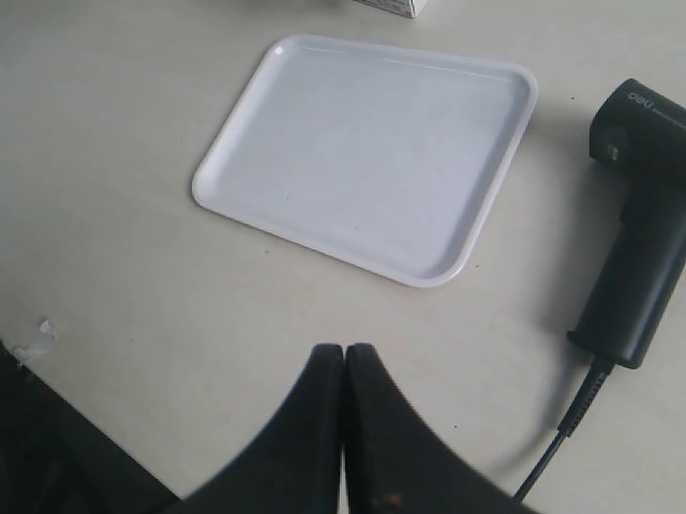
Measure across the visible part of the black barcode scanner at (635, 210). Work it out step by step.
Actual span ≈ 15.9 cm
Endpoints: (619, 364), (649, 88)
Span in the image = sqrt((649 - 619)^2 + (364 - 88)^2) = 278 px
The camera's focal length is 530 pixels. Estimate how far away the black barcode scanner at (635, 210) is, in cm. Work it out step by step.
Distance = focal length * actual span / span in the image = 530 * 15.9 / 278 = 30.3 cm
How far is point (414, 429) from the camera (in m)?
0.082
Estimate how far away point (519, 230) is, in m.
0.369
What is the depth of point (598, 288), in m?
0.313
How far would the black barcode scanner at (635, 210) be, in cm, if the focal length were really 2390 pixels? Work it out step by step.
Distance = focal length * actual span / span in the image = 2390 * 15.9 / 278 = 136.7 cm
